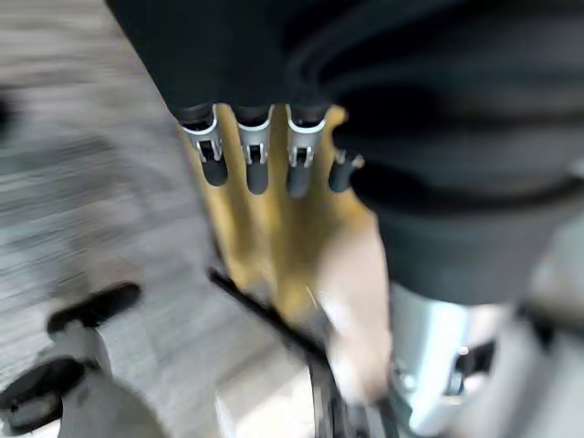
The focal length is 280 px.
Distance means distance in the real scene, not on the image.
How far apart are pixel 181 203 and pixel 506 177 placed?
655mm

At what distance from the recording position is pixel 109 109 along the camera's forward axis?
527 mm

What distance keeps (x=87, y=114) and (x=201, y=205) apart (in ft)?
0.87

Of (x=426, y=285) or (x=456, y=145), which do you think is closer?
(x=456, y=145)

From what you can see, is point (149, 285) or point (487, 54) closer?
point (487, 54)

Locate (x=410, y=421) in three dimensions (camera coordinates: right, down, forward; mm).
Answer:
(83, 137, 211)

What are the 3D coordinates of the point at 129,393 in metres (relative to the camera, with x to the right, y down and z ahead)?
(-0.210, 0.196, 0.354)

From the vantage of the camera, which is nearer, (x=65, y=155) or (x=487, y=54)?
(x=487, y=54)

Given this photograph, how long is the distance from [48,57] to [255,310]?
0.56 meters

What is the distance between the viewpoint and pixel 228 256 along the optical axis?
670 mm

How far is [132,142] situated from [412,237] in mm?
617

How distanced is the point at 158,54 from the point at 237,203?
54.1 centimetres

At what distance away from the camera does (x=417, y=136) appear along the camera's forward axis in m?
0.08

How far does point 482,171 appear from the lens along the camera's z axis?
0.241 feet

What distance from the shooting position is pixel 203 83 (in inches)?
3.77

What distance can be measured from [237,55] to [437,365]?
0.18 meters

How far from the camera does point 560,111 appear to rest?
62 millimetres

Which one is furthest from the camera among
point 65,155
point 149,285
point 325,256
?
point 149,285

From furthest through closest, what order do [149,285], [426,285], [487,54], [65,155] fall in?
[149,285] > [65,155] > [426,285] > [487,54]

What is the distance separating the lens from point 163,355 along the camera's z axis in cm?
69.7

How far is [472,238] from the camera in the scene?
0.299 ft

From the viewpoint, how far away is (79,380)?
0.36 m

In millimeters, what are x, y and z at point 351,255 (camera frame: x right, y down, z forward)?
(58, 21, 306)
